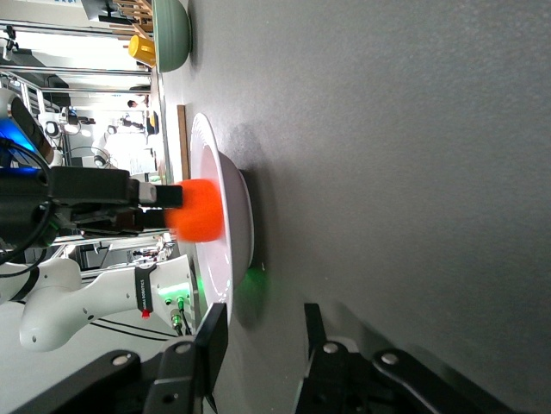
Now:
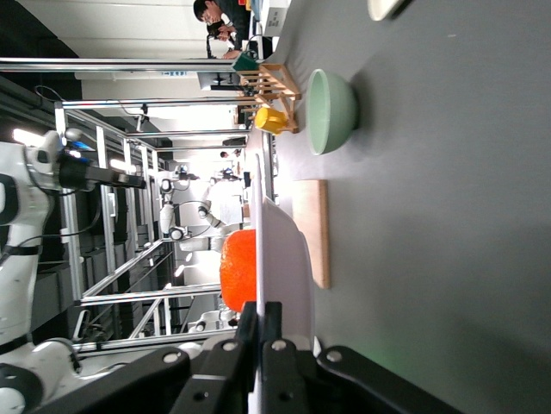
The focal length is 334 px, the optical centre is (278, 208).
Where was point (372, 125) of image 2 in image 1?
[200, 47]
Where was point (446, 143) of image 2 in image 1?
[219, 50]
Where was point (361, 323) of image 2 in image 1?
hidden
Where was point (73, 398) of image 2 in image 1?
on the gripper
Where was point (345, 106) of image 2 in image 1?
[175, 26]
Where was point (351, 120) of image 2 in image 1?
[183, 40]
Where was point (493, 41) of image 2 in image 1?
out of view
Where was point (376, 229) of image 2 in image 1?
hidden
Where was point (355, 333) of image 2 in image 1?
hidden
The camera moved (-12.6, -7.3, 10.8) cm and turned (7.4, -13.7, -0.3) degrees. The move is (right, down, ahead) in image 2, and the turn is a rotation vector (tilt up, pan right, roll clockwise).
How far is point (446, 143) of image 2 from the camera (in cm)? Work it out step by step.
In image 1: (219, 50)
Lens distortion: small
Corrected for the turn = (219, 50) rotated by (-7.4, 13.7, 0.3) degrees = (301, 102)
Disparity in x = 301 - 446 = -145 px
Pixels from centre = 301 - 278 = 23 px
Depth = (focal length * move right - pixels from centre * move ahead) / disparity = (334 * (-12.6) - 23 * 10.8) / (-145) = (-4208.4 - 248.4) / (-145) = -4456.8 / (-145) = 30.7 cm
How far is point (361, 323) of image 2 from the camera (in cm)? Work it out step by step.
In image 1: hidden, so can't triangulate
Depth by eye: about 54.9 cm
